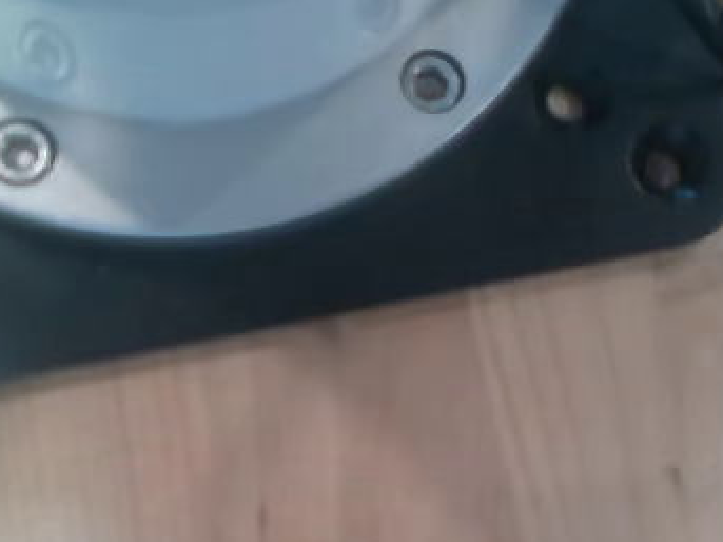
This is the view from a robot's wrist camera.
How far away does the surface at 652,211 sit from the point where this was shot?
a) 9.0 cm
b) 37.4 cm
c) 18.3 cm
c

Let me know the depth of the surface at 224,342.
a) 65.9 cm
b) 18.3 cm
c) 34.7 cm
b

Distance, the surface at 584,530 to the surface at 348,349?
a) 4.3 cm
b) 8.5 cm
a

What's the distance to the surface at 348,349 from the camera position?
a) 18.4 cm
b) 11.3 cm
c) 29.9 cm
a

Guess how far the surface at 595,452 is from the lens.
a) 18.5 cm
b) 31.7 cm
c) 10.8 cm
a

How far is it from the surface at 190,334 over to the surface at 116,165?
a) 2.9 cm
b) 5.1 cm
a

please estimate depth for the surface at 584,530
a) 18.3 cm
b) 8.9 cm
c) 4.3 cm
a

Does the surface at 190,334 sit beyond the 9.3 cm mark from the camera?
a) Yes
b) No
a

